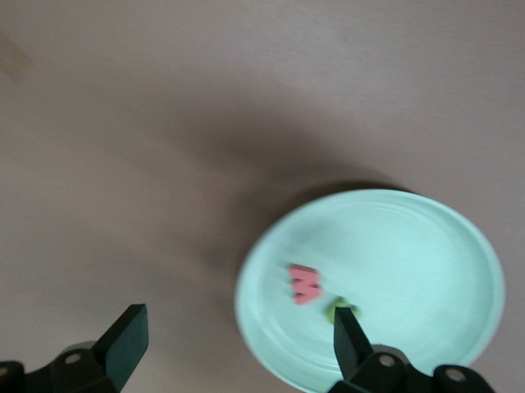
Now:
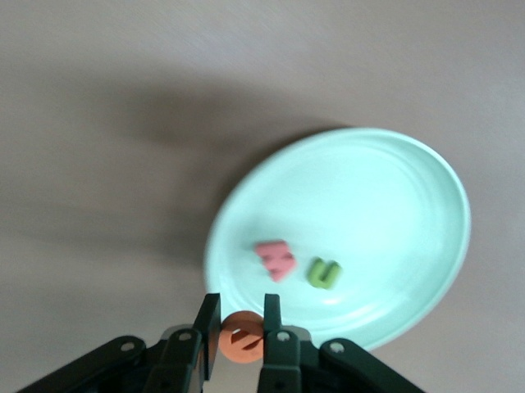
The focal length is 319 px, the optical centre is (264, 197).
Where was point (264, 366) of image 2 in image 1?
on the gripper
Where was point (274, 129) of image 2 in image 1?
[339, 172]
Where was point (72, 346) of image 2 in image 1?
[108, 298]
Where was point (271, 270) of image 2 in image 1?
[296, 293]
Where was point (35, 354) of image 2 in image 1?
[78, 294]
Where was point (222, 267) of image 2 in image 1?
[256, 275]
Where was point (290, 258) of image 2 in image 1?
[317, 288]
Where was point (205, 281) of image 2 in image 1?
[236, 282]
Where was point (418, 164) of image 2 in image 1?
[462, 242]
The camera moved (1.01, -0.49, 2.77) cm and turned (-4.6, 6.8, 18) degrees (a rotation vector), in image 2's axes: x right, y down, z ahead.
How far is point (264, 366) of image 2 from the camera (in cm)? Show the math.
In image 1: it moves with the camera, so can't triangulate
Depth ≈ 9.6 cm
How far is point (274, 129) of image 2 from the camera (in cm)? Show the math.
In image 1: (339, 172)
Lens distortion: small
Without the rotation = (339, 172) rotated by (4.6, -6.8, -18) degrees = (286, 131)
Disparity in x = 286 − 274 = 12 px
Pixels from centre = 286 − 264 = 22 px
Depth = (focal length × move right − pixels from centre × move ahead) / disparity = (319 × 1.01 − 22 × 2.77) / 12 = (322.19 − 60.94) / 12 = 261.25 / 12 = 21.8 cm
